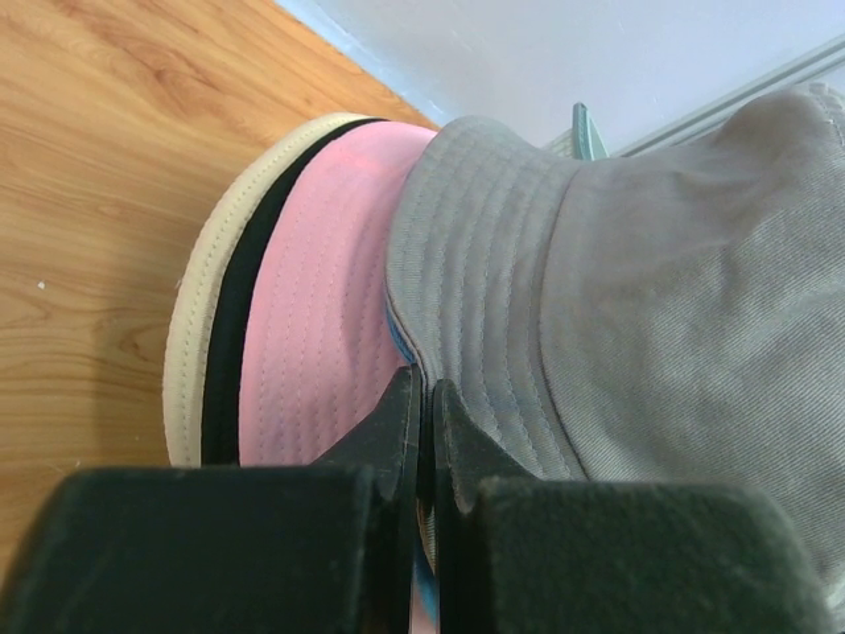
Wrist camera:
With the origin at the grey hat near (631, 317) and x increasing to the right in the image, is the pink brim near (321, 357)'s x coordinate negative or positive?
negative
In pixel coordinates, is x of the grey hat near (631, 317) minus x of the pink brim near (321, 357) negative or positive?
positive
